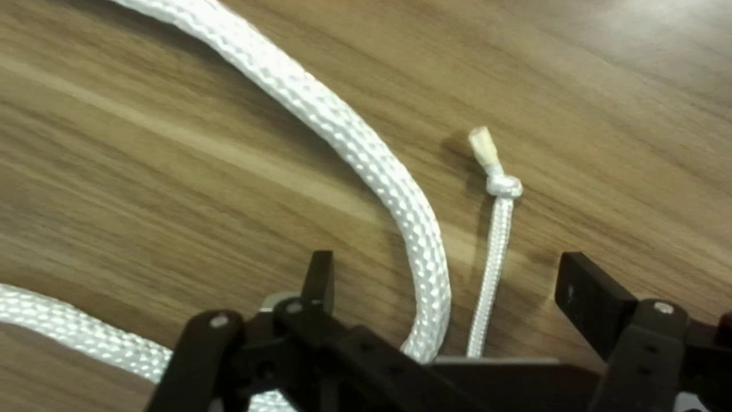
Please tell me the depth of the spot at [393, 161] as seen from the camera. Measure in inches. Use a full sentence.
Measured from the camera, the spot at [393, 161] is 5.9 in away.
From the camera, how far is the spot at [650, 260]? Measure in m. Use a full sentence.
The depth of the spot at [650, 260] is 0.166 m.
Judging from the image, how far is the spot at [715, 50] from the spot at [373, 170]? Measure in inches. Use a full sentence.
A straight line from the spot at [715, 50] to the spot at [373, 170] would be 4.8 in long.
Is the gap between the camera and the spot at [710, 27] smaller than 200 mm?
yes
